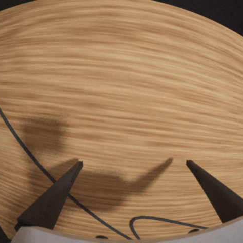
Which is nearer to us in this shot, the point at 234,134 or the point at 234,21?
the point at 234,134
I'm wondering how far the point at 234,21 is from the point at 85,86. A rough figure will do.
48 in
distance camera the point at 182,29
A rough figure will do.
5 in
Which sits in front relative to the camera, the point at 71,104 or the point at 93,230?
the point at 71,104
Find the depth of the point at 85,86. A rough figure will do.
5 in
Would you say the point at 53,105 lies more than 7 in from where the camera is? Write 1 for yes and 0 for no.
0
